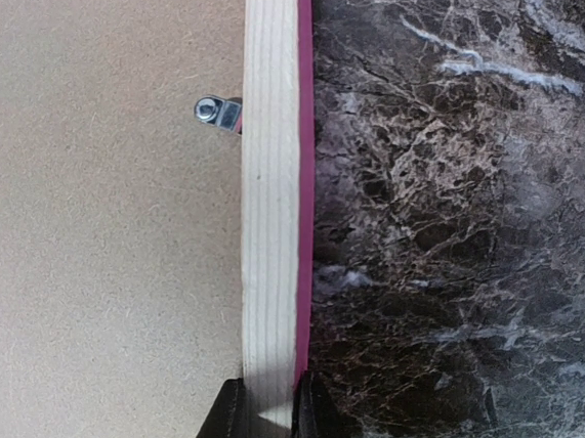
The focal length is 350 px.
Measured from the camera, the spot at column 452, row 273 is 91 mm away.
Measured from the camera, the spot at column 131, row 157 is 100 mm away.
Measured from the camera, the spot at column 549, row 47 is 79 mm away.
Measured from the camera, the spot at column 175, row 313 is 101 mm away.
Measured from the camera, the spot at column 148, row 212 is 100 mm away.
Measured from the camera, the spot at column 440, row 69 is 89 mm away.
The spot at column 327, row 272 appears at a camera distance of 100 mm.
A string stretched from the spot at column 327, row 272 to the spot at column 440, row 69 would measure 68 mm.
